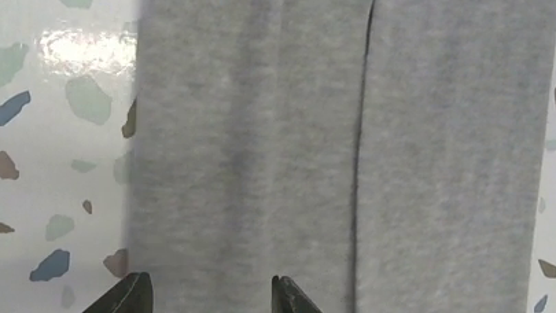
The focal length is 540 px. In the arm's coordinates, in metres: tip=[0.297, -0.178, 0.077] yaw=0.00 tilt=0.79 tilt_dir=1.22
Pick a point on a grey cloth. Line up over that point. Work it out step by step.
Grey cloth: pixel (330, 144)
Spot straight below the gripper: (161, 242)
Offset right in the image ~ 0.073 m
Offset up in the image ~ 0.038 m
Image right, in the arm's axes = (cos(yaw), sin(yaw)) = (cos(0.00), sin(0.00)) = (1.000, 0.000)
Image up, in the arm's axes = (-sin(yaw), cos(yaw)) = (0.000, 1.000)
Move = offset right * image right + offset up * image up = 0.073 * (1.000, 0.000) + 0.038 * (0.000, 1.000) = (0.073, 0.038) m
Target = tip + move = (0.297, -0.178) + (0.073, 0.038) = (0.370, -0.140) m
Distance to move = sqrt(0.073**2 + 0.038**2) = 0.082 m
Lined up before the move (within 0.02 m)? 0.082 >= 0.02, so no
